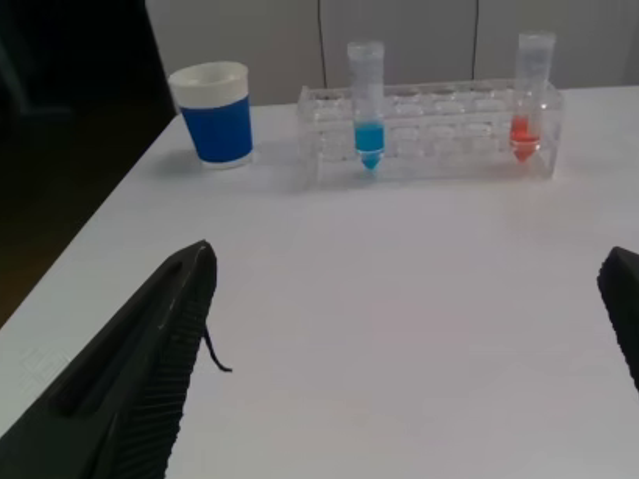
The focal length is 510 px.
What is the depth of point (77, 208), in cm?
210.5
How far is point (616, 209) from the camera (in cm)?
42.8
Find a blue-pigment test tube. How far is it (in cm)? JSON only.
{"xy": [363, 49], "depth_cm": 42.9}
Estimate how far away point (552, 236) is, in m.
0.401
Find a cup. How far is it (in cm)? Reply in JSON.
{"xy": [208, 85], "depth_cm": 47.0}
